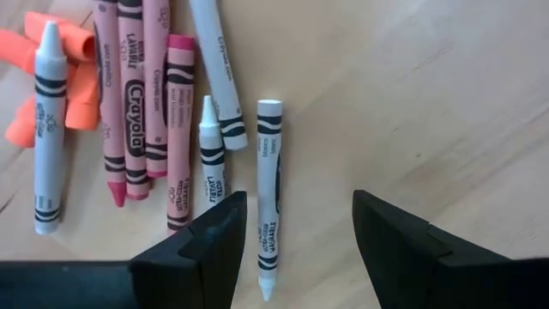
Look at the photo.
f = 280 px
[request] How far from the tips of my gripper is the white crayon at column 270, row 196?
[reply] Something like 13 mm.
